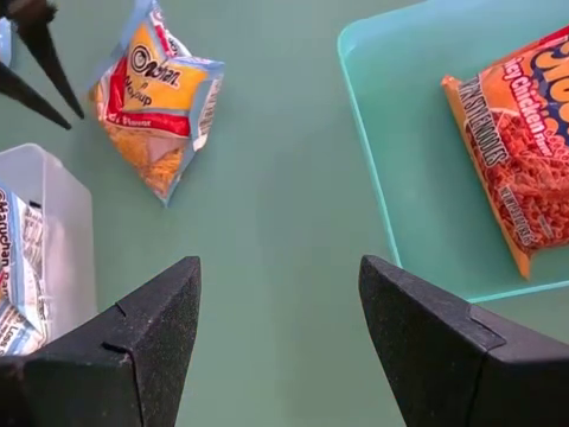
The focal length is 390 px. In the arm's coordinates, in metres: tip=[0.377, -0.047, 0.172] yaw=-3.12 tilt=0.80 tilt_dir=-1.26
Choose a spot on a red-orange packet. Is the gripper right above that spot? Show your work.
Red-orange packet: pixel (551, 142)
Going straight down, the gripper lands at: (338, 334)
Offset right in the image ≈ 0.133 m
Offset up in the image ≈ 0.099 m
Image right, in the arm's axes = (cos(yaw), sin(yaw)) = (cos(-3.12), sin(-3.12)) = (-1.000, -0.022)
Image up, in the arm's axes = (-sin(yaw), cos(yaw)) = (0.022, -1.000)
Move = offset right × image right + offset up × image up = 0.133 × (-1.000, -0.022) + 0.099 × (0.022, -1.000) = (-0.131, -0.102) m
Target = tip + move = (0.377, -0.047) + (-0.131, -0.102) = (0.246, -0.149) m
Distance to move = √((-0.131)² + (-0.102)²) = 0.166 m
Lined up (within 0.02 m)? 0.166 ≥ 0.02, so no
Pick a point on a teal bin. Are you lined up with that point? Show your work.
Teal bin: pixel (385, 178)
Going straight down, the gripper lands at: (338, 334)
Offset right in the image ≈ 0.043 m
Offset up in the image ≈ 0.108 m
Image right, in the arm's axes = (cos(yaw), sin(yaw)) = (cos(-3.12), sin(-3.12)) = (-1.000, -0.022)
Image up, in the arm's axes = (-sin(yaw), cos(yaw)) = (0.022, -1.000)
Move = offset right × image right + offset up × image up = 0.043 × (-1.000, -0.022) + 0.108 × (0.022, -1.000) = (-0.041, -0.109) m
Target = tip + move = (0.377, -0.047) + (-0.041, -0.109) = (0.336, -0.156) m
Distance to move = √((-0.041)² + (-0.109)²) = 0.116 m
Lined up (within 0.02 m)? 0.116 ≥ 0.02, so no
